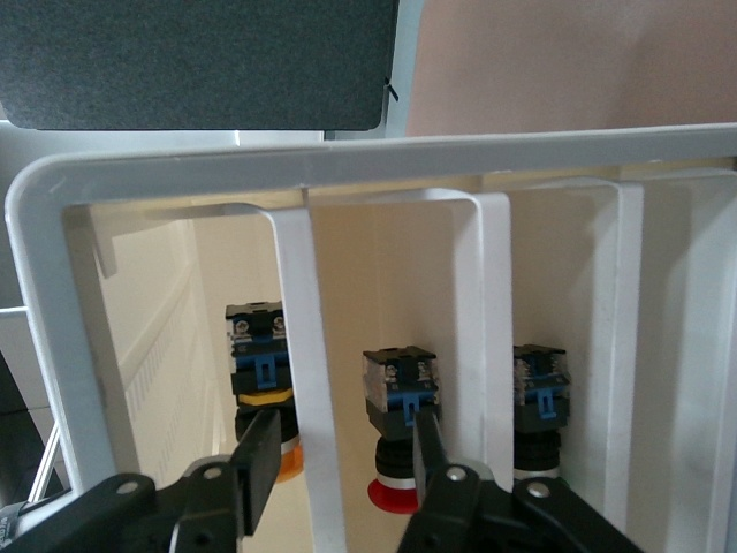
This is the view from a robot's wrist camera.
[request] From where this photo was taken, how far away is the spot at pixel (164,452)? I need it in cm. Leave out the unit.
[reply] 19.1
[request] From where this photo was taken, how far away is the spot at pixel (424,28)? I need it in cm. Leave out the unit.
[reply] 53.5
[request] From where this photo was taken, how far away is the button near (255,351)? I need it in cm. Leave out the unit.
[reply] 18.6
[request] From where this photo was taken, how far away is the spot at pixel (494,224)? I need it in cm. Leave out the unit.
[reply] 15.2
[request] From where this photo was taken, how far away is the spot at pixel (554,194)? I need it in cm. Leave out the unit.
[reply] 20.6
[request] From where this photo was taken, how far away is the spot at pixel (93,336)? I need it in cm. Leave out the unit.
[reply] 12.4
